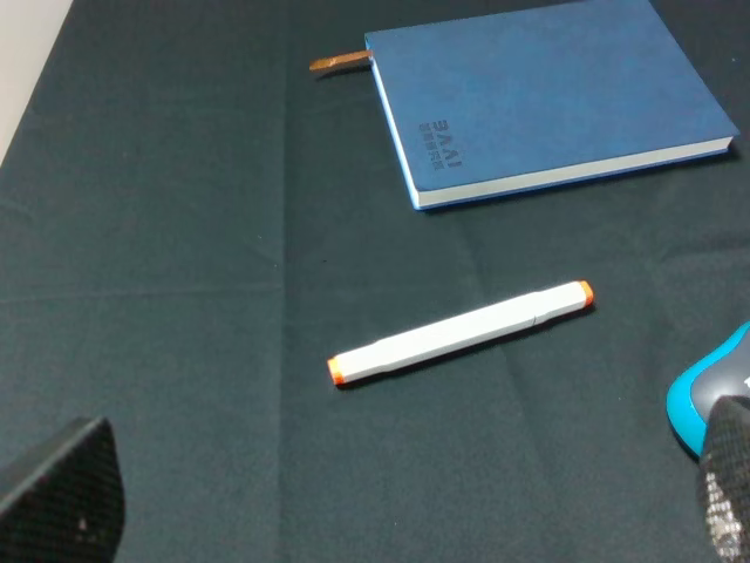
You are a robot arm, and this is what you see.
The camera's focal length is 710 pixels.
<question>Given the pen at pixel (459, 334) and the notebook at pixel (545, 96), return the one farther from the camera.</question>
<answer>The notebook.</answer>
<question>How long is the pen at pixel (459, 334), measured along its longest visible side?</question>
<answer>151 millimetres.</answer>
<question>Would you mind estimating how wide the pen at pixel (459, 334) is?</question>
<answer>18 millimetres.</answer>
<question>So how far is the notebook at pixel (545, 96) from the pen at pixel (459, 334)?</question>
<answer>188 millimetres.</answer>
